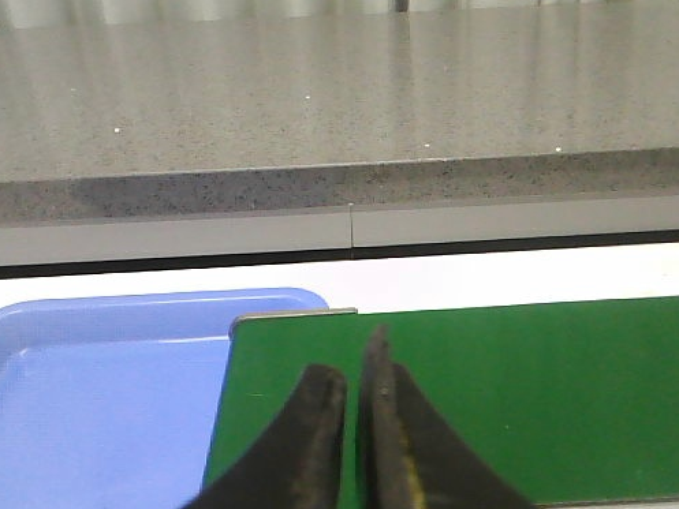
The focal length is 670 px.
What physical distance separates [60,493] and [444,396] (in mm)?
235

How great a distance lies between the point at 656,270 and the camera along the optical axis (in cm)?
56.9

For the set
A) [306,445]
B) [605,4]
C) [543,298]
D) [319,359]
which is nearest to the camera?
[306,445]

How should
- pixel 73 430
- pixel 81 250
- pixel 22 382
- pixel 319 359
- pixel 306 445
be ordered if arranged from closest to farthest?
pixel 306 445 → pixel 319 359 → pixel 73 430 → pixel 22 382 → pixel 81 250

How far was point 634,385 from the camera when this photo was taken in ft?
1.162

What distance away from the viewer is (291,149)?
60.3cm

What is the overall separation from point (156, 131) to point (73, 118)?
0.114 m

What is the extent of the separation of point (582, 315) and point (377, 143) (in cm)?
26.4

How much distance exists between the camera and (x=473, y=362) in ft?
1.241

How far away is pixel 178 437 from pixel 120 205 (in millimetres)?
237

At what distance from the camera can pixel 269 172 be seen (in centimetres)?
57.1

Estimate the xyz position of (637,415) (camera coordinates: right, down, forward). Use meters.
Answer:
(0.150, 0.081, 0.336)

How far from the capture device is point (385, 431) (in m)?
0.091

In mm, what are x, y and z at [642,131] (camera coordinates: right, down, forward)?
(274, -111, 601)

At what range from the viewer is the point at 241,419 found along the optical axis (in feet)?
1.157

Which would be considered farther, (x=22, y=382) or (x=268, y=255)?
(x=268, y=255)

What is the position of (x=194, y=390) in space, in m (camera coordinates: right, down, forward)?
(-0.101, 0.095, 0.472)

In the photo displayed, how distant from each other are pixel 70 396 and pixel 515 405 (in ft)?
1.014

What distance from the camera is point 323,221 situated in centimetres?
60.4

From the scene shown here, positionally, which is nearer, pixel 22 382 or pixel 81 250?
pixel 22 382

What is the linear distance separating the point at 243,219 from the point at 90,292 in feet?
0.477

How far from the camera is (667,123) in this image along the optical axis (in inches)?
24.18

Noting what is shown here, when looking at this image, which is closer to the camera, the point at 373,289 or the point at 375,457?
the point at 375,457
